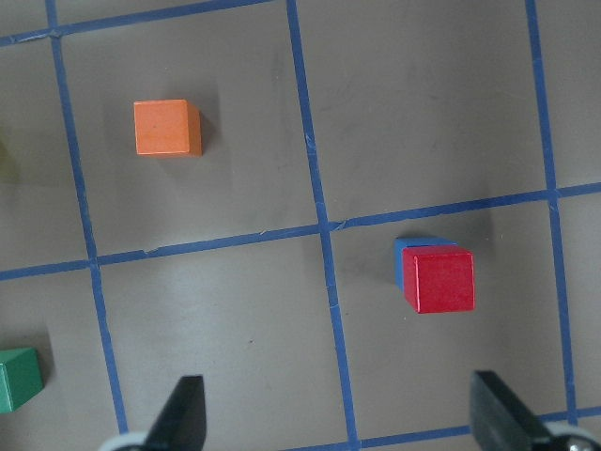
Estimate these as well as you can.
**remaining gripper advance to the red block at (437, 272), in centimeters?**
19.6cm

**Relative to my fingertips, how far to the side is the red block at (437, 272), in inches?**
Right: 3.8in

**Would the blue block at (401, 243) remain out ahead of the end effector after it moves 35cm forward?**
Nope

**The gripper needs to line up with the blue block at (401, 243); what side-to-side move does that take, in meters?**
Right: 0.084m

